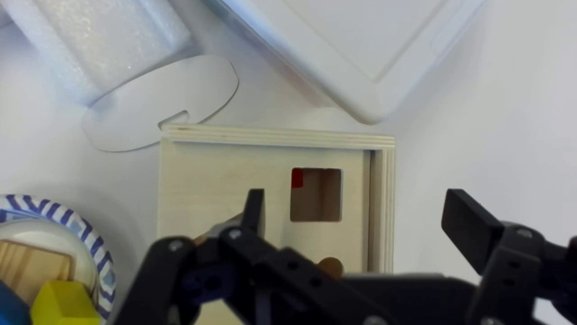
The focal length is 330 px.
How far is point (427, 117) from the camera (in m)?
0.377
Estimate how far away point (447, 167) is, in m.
0.384
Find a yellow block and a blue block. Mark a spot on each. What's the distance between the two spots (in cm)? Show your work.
Yellow block: at (63, 307), depth ≈ 25.0 cm
Blue block: at (15, 309), depth ≈ 25.9 cm
Gap across the image ≈ 4.4 cm
Depth gap = 25.9 - 25.0 = 0.9 cm
Total distance = sqrt(gap across the image^2 + depth gap^2) = sqrt(4.4^2 + 0.9^2) = 4.5 cm
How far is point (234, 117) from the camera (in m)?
0.330
